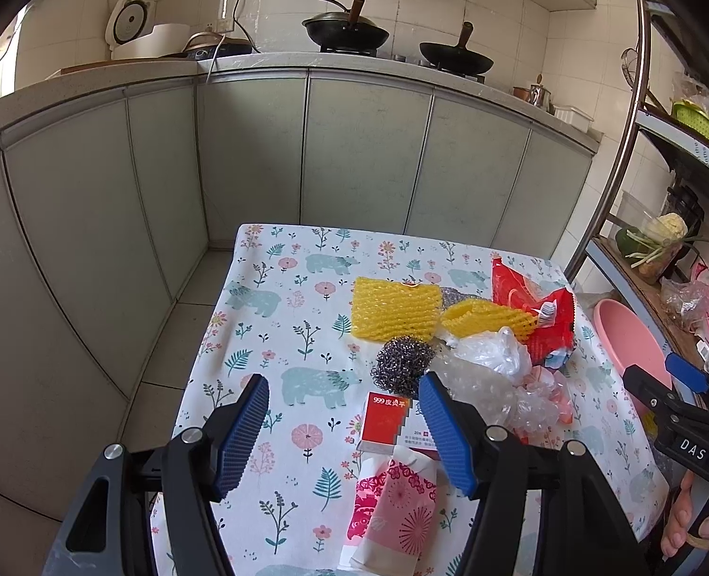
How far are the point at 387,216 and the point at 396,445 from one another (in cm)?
96.5

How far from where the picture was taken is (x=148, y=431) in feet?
1.74

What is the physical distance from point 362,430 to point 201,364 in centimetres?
14.1

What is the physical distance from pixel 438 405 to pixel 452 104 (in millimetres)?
980

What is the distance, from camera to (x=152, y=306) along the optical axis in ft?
2.23

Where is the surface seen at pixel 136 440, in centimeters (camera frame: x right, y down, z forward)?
(-54.9, 37.6, 50.0)

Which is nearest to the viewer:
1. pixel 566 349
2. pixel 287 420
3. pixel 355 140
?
pixel 287 420

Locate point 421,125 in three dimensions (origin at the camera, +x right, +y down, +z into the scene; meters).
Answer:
(0.220, -0.532, 0.829)

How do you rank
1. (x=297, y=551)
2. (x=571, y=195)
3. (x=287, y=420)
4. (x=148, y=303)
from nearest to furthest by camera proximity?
(x=297, y=551), (x=287, y=420), (x=148, y=303), (x=571, y=195)

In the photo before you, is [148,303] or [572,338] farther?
[148,303]

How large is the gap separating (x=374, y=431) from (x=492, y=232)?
1.13 metres

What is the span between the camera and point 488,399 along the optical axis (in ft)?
0.52

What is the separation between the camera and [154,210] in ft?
2.10

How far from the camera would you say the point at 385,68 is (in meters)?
0.69

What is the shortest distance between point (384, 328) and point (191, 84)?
0.96 m

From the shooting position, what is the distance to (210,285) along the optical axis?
0.95m

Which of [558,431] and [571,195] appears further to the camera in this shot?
[571,195]

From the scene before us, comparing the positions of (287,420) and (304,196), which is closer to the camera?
(287,420)

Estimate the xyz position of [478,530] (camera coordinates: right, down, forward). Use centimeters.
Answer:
(2.6, 5.0, 4.1)

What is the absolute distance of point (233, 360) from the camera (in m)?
0.23

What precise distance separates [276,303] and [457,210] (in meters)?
0.94

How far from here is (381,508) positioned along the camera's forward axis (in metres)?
0.12

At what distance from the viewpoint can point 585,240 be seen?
1.908ft
